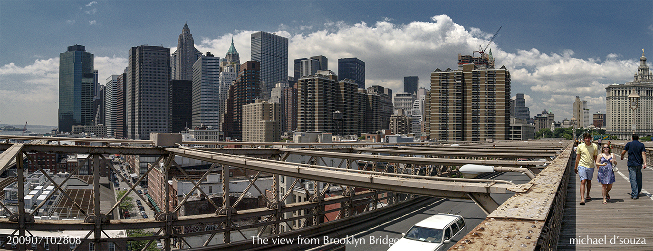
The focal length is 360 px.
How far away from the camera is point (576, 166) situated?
8969mm

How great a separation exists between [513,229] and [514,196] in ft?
5.45

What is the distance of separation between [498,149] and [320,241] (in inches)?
478

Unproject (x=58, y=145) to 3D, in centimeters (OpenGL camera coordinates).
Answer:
(-1000, -75, -1330)

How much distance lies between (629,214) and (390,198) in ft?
55.2

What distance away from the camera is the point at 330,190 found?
4447cm

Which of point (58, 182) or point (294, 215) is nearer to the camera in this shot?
point (294, 215)

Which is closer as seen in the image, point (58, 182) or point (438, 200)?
point (438, 200)

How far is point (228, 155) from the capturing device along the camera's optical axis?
12469 mm

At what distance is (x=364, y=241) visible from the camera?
14844 mm

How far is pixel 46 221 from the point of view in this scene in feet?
42.1

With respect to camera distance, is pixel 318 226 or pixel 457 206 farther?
pixel 457 206

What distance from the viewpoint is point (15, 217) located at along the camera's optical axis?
1265 cm

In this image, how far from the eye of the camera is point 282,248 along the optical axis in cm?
1333

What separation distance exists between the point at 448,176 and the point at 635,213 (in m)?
21.5

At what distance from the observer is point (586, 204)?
832cm

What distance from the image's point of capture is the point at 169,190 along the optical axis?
59688 millimetres

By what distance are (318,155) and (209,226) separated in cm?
3394

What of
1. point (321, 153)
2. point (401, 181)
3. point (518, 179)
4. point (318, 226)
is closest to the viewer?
point (401, 181)

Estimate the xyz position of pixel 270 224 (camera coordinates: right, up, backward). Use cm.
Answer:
(-230, -402, -1455)

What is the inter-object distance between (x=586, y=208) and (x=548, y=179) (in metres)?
3.15

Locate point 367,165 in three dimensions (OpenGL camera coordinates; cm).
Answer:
(186, -182, -1636)

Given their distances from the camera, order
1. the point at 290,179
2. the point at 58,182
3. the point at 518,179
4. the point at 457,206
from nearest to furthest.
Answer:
1. the point at 457,206
2. the point at 518,179
3. the point at 290,179
4. the point at 58,182
